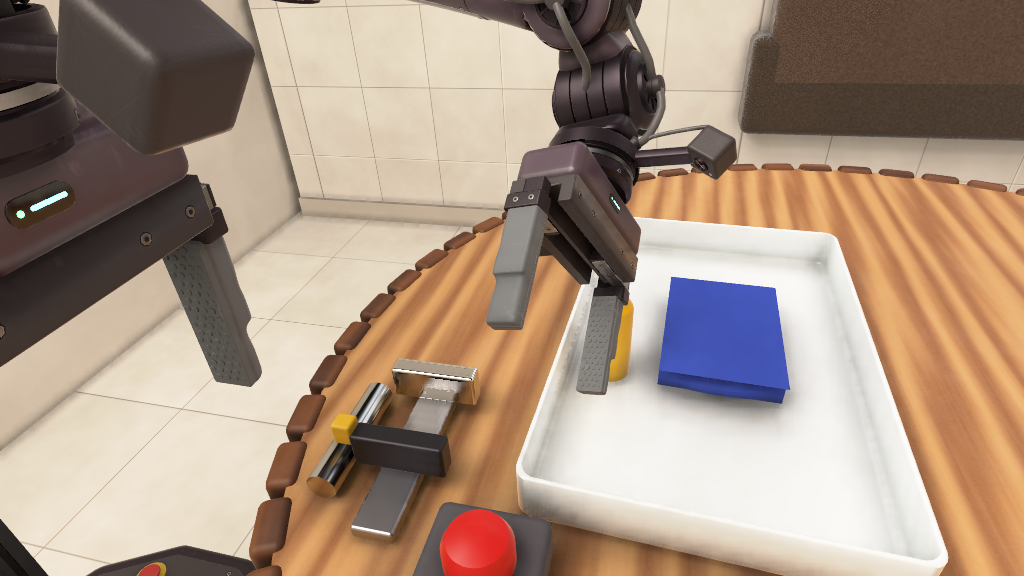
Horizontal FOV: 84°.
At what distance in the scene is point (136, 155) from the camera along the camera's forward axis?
179 millimetres

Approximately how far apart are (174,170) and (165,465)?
5.287ft

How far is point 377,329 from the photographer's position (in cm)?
71.0

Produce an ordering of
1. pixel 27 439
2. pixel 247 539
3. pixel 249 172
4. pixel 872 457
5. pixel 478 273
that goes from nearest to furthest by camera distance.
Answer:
pixel 872 457
pixel 478 273
pixel 247 539
pixel 27 439
pixel 249 172

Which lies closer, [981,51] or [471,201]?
[981,51]

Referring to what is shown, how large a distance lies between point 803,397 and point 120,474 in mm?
1633

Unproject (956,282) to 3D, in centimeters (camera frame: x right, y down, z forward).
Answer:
(56.6, -0.7, 73.3)

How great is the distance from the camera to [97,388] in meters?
1.777

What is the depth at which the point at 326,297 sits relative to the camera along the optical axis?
7.048 feet

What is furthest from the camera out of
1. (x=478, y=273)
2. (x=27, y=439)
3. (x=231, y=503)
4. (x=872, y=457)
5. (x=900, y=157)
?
(x=900, y=157)

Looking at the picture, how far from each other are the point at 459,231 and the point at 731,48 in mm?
1275

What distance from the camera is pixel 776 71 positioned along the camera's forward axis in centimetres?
186.4

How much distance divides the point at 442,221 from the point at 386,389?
2.065 metres

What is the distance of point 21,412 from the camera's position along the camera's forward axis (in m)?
1.621

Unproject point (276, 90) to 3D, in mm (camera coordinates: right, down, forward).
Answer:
(-1010, -847, 2468)

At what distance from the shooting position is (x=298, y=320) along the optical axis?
6.664 ft

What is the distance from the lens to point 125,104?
0.343 feet

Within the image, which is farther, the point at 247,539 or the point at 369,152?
the point at 369,152

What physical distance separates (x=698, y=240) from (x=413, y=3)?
1.772 m

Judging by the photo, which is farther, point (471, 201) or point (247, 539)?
point (471, 201)

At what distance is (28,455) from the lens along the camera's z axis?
5.111 ft

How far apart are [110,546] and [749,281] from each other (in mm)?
1473

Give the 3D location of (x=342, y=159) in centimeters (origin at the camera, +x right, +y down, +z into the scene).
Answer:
(-75.8, -57.5, 257.4)
